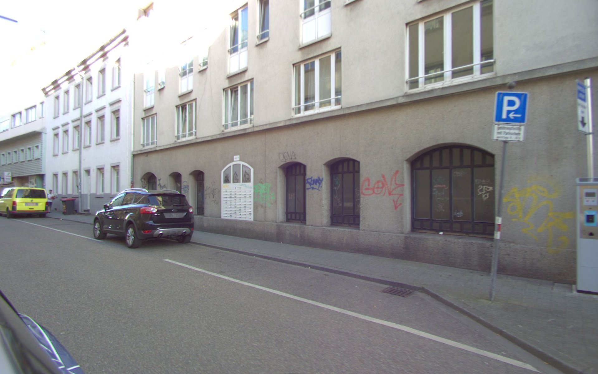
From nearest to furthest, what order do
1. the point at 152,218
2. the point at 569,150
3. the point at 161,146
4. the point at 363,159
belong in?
the point at 569,150 < the point at 363,159 < the point at 152,218 < the point at 161,146

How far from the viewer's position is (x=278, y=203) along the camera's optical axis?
31.1ft

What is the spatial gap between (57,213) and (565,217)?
1168 inches

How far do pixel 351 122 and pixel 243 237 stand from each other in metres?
5.18

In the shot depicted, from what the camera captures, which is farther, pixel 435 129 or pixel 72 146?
pixel 72 146

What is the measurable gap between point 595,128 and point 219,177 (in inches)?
394

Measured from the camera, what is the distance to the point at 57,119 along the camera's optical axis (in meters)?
24.5

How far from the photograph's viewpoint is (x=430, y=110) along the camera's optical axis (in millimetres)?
6627

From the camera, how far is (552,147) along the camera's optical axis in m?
5.27

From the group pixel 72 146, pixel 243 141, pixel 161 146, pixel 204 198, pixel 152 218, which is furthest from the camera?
pixel 72 146

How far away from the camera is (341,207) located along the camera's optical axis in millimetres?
9416

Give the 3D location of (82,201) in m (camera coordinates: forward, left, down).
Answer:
(20.97, 14.33, 0.99)

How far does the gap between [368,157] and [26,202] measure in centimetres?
2175

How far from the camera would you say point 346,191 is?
27.4 feet

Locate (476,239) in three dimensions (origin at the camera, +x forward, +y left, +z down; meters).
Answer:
(6.02, -3.53, 1.02)

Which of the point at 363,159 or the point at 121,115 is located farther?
the point at 121,115

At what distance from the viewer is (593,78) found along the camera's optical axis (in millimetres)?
4846

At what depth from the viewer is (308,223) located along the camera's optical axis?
9053mm

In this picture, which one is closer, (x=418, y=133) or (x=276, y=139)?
(x=418, y=133)

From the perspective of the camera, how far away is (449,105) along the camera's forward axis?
638 centimetres

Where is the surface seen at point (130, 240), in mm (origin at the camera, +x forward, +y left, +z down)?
(8809, 4659, 1508)

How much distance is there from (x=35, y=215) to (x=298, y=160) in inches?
782

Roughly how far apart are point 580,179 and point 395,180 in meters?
3.10
